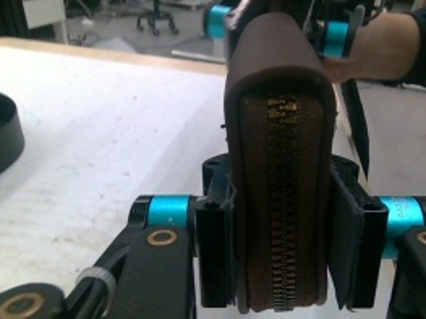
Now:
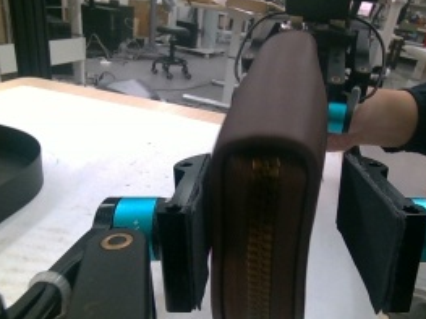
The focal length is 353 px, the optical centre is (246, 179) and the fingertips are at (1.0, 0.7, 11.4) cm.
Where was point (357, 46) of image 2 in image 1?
out of view
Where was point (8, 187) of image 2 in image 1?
out of view
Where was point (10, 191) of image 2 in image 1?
out of view
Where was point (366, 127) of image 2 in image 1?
[365, 55]
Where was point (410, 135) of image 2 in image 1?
[411, 64]
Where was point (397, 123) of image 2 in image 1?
[397, 51]
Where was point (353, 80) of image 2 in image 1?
out of view
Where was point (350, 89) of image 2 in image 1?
[353, 8]
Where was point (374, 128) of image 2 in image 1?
[373, 57]
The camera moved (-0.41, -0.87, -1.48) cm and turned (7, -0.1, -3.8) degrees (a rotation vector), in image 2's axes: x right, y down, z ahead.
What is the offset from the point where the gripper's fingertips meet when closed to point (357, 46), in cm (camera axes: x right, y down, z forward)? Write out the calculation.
Match in image 1: out of view, so can't triangulate
Estimated depth ≈ 24.2 cm
Right of the camera = (x − centre x) × depth / focal length = (357 − 246) × 24.2 / 353 = 7.6 cm
Down from the camera = (y − centre y) × depth / focal length = (46 − 179) × 24.2 / 353 = -9.1 cm
Offset = (right, down, depth) − fingertips = (7.6, -9.1, 24.2) − (1.0, 0.7, 11.4) = (6.6, -9.8, 12.8) cm
Is that point where the fingertips would close? no
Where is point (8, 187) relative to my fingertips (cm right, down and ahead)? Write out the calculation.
Match in image 1: out of view, so can't triangulate
Estimated depth ≈ 26.0 cm
Right of the camera ≈ -17.7 cm
Down from the camera ≈ 0.5 cm
Offset = (right, down, depth) − fingertips = (-17.7, 0.5, 26.0) − (1.0, 0.7, 11.4) = (-18.7, -0.2, 14.6) cm
Is that point where the fingertips would close? no
